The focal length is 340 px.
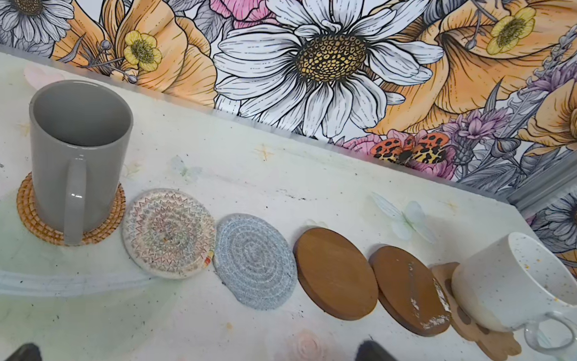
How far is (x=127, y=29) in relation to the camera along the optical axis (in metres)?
0.45

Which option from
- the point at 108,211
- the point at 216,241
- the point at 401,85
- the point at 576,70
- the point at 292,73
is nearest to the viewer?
the point at 108,211

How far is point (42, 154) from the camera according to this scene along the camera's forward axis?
0.722 feet

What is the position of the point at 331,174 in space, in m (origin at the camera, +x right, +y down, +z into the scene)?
(0.062, -0.010, 0.588)

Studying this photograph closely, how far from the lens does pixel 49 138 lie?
0.688ft

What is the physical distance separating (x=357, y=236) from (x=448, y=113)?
1.000 ft

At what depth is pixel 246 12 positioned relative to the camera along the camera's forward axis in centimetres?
47.2

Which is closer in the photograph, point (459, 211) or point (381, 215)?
point (381, 215)

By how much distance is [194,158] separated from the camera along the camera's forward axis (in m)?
0.45

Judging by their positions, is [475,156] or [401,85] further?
[475,156]

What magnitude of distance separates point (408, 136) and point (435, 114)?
0.178 feet

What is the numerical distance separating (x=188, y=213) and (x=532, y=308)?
40.0 cm

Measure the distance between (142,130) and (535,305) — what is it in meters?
0.50

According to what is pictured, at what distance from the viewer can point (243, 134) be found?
0.54 metres

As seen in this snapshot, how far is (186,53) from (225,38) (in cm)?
6.3

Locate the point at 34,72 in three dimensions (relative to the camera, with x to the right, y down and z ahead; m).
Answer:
(-0.343, -0.139, 0.389)

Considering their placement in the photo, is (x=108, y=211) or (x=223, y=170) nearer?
(x=108, y=211)

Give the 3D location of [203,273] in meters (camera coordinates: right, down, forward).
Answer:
(-0.092, 0.092, 0.349)

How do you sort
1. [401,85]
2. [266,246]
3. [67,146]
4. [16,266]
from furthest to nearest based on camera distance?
[401,85]
[266,246]
[16,266]
[67,146]

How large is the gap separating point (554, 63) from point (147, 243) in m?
0.68

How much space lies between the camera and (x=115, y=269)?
0.977 feet

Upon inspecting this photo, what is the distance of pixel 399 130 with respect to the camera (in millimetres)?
694

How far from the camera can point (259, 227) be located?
42.2cm
